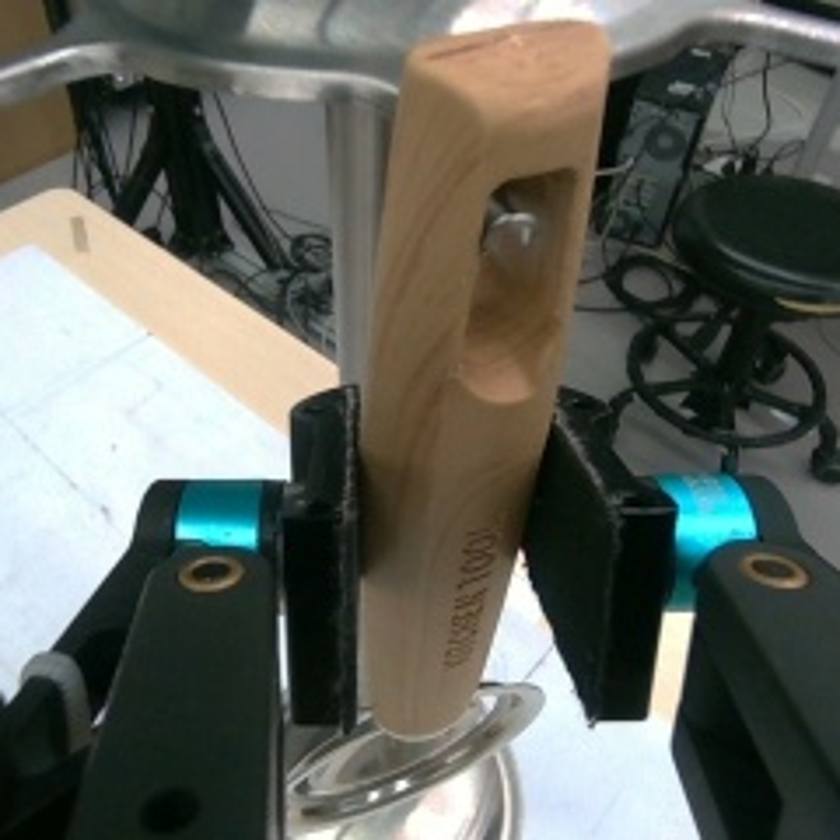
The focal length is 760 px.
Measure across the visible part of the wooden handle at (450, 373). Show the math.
True size: about 2.1 cm
Opposite edges: (370, 362), (553, 389)
Size in the image = sqrt((553 - 370)^2 + (389 - 362)^2) = 185 px
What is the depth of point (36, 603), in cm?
46.9
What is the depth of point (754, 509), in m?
0.080
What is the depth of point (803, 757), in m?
0.052
